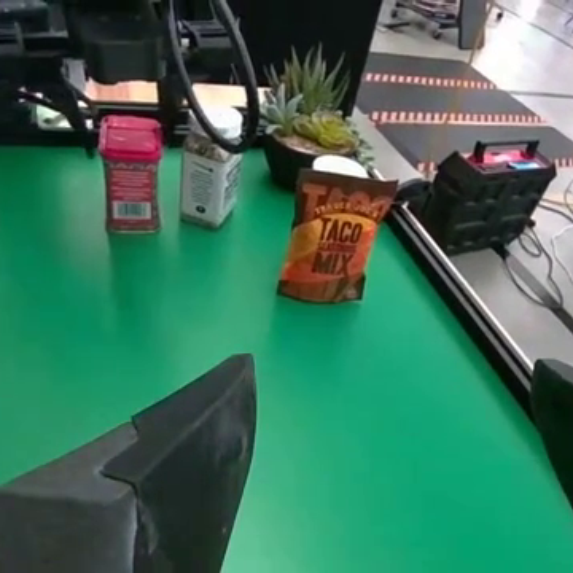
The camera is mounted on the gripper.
Only counting the approach direction, the red-lidded container at x=131, y=134 is forward of the fingertip plane by 35.5 cm.
Only counting the approach direction, the white-capped spice jar at x=209, y=190 is forward of the fingertip plane by 37.7 cm.
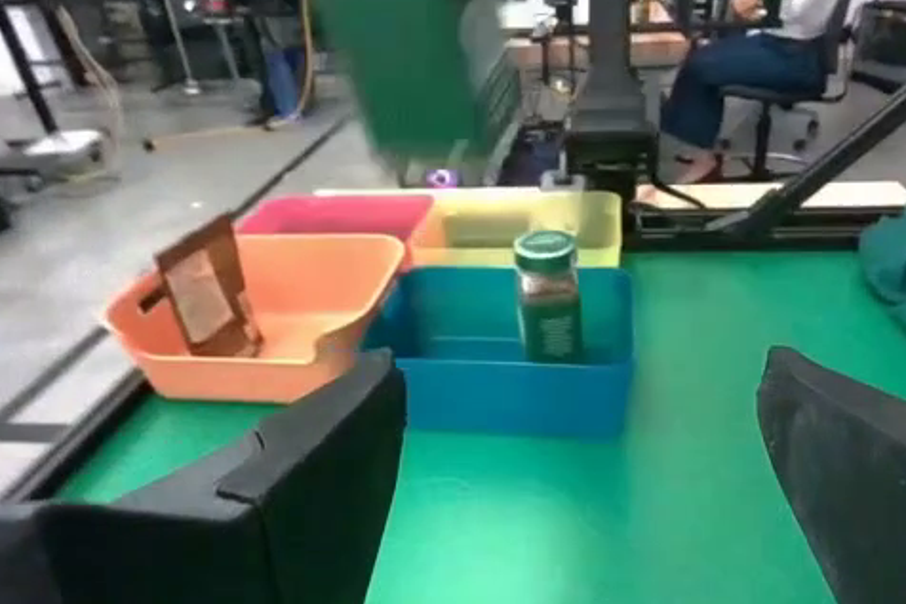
Only counting the approach direction, the blue bin at x=482, y=391 is forward of the fingertip plane by 27.0 cm.
Only counting the approach direction, the brown packet at x=198, y=261 is forward of the fingertip plane by 34.5 cm.
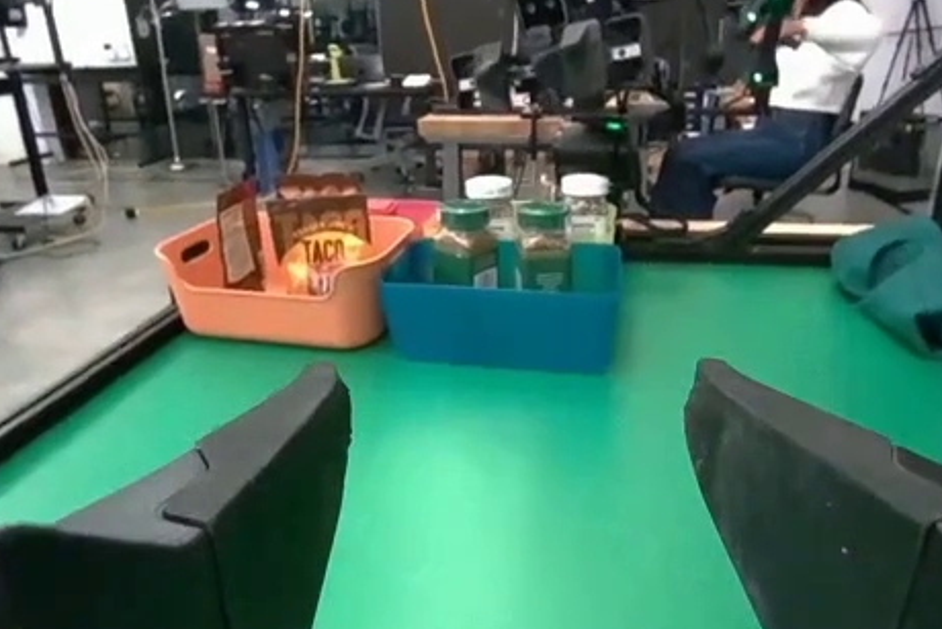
Only counting the approach direction, the blue bin at x=519, y=328 is forward of the fingertip plane by 37.7 cm.
